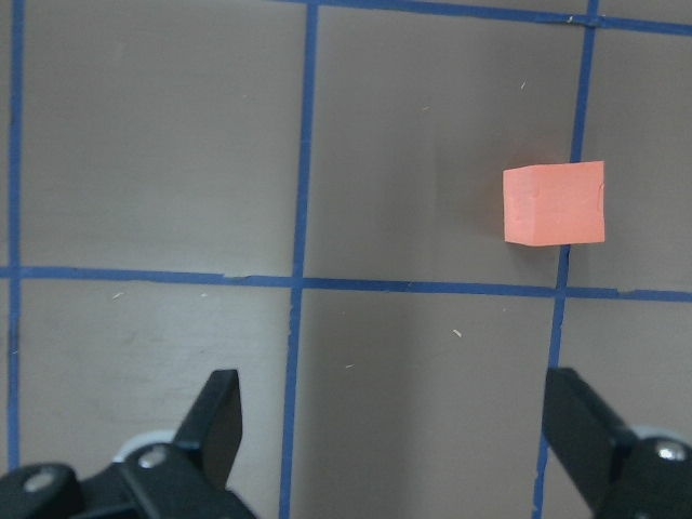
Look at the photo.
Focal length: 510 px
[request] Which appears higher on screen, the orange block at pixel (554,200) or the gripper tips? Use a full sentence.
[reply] In the photo, the orange block at pixel (554,200) appears higher than the gripper tips.
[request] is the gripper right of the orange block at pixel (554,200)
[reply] No.
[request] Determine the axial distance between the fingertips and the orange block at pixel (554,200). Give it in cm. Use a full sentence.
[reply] Along the gripper's pointing direction, the orange block at pixel (554,200) lies ahead of the fingertips by 24.6 cm.
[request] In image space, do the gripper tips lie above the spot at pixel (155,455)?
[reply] Yes.
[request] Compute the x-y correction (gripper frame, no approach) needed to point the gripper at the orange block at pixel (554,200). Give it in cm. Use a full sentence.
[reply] The in-plane displacement from the gripper axis to the orange block at pixel (554,200) amounts to 13.7 cm right and 3.4 cm up.
